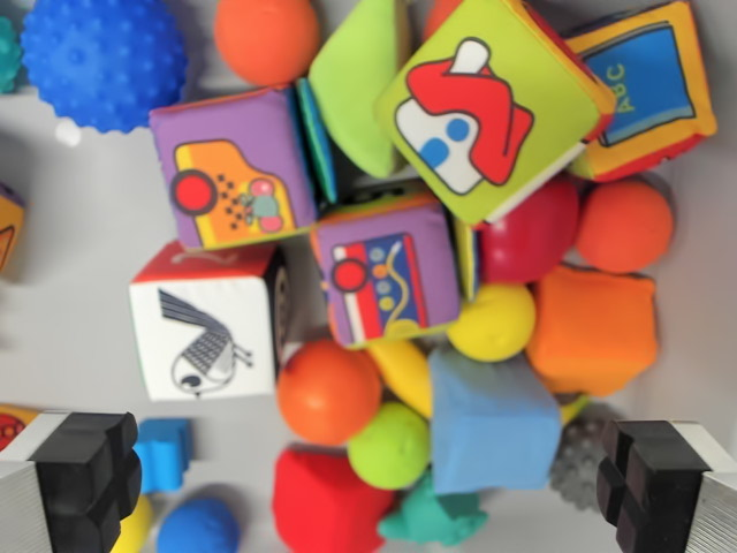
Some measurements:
Q: Which side of the light blue block located at column 493, row 421, left or right from the camera's view, is nearer to the red block located at column 323, row 500 for a hand to reach in?
A: left
Q: To bring the bird drawing located at column 205, row 334 horizontally closer to the red block located at column 323, row 500, is moving it rightward in the image the wrong way?
A: no
Q: To close the gap between the bird drawing located at column 205, row 334 and the orange ball located at column 329, row 392 by moving only the orange ball located at column 329, row 392, which way should the arm slide it in the image, left or right?
A: left
